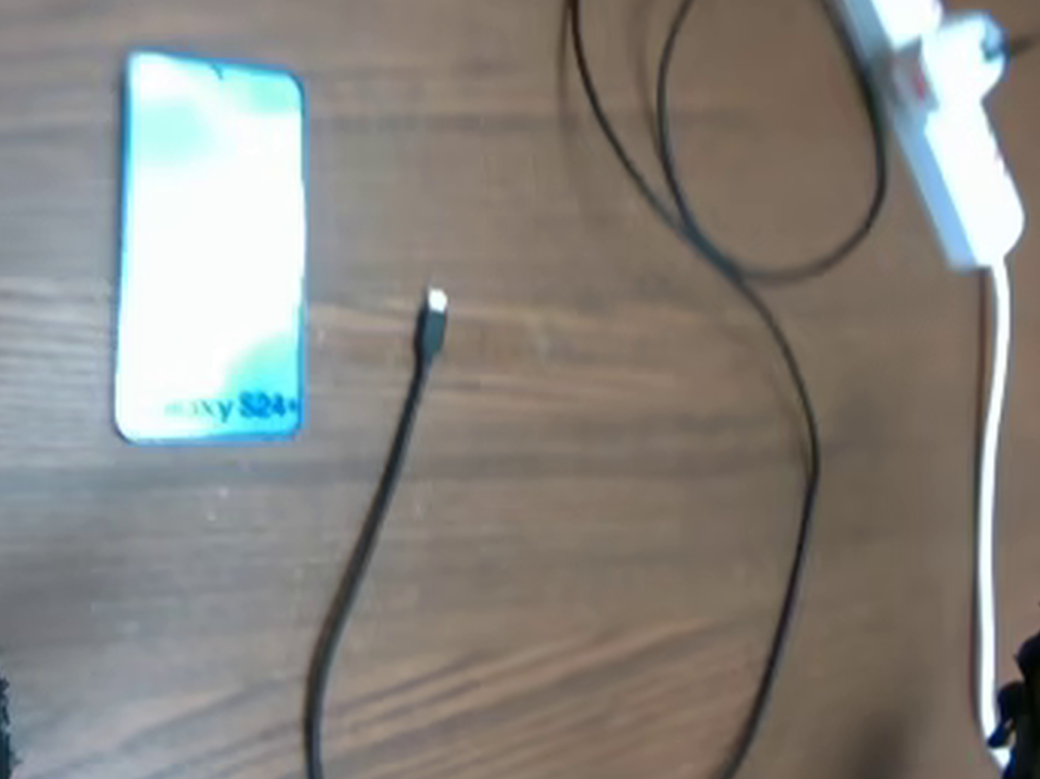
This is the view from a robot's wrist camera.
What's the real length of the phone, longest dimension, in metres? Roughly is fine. 0.16 m
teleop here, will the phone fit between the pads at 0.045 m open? No
